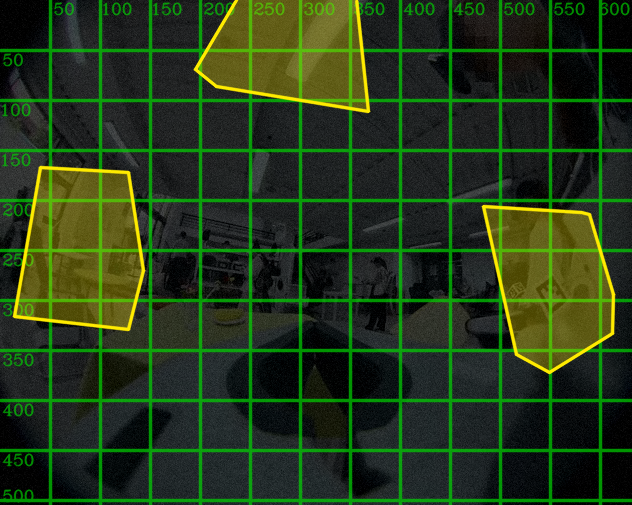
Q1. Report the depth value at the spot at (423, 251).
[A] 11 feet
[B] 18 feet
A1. B

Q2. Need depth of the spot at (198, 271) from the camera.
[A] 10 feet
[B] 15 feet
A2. A

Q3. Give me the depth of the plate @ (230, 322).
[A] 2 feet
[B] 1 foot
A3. A

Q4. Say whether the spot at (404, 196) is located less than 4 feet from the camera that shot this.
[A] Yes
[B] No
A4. B

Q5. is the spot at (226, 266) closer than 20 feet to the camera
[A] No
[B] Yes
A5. B

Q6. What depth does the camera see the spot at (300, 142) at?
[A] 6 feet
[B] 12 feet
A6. A

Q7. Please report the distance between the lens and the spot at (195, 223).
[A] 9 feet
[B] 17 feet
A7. B

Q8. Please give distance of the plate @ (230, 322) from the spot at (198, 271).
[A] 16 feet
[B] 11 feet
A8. B

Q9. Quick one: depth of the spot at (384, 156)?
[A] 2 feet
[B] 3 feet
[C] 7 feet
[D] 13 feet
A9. C

